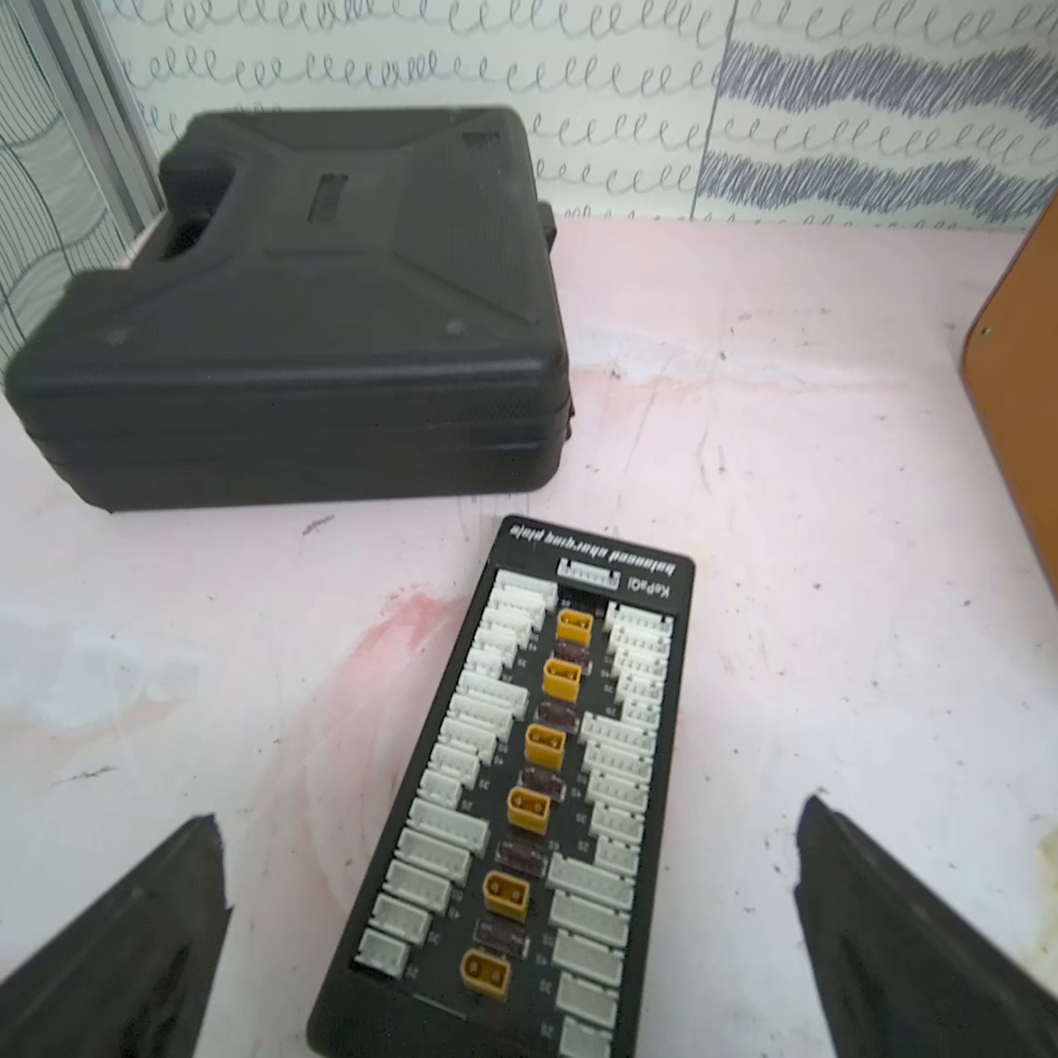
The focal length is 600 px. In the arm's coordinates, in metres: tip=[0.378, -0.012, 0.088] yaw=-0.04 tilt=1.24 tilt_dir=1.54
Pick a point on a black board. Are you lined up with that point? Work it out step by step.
Black board: pixel (532, 795)
Spot straight below the gripper: (517, 930)
Error right in the image ≈ 0.004 m
Error up in the image ≈ 0.025 m
Image right, in the arm's axes = (cos(yaw), sin(yaw)) = (cos(-0.04), sin(-0.04)) = (0.999, -0.040)
Image up, in the arm's axes = (-sin(yaw), cos(yaw)) = (0.040, 0.999)
Move = error right · image right + error up · image up = 0.004 · (0.999, -0.040) + 0.025 · (0.040, 0.999) = (0.005, 0.025) m
New position = tip + move = (0.378, -0.012) + (0.005, 0.025) = (0.383, 0.013) m
Length of the move = √(0.005² + 0.025²) = 0.025 m
Lined up (within 0.02 m)? 0.025 ≥ 0.02, so no
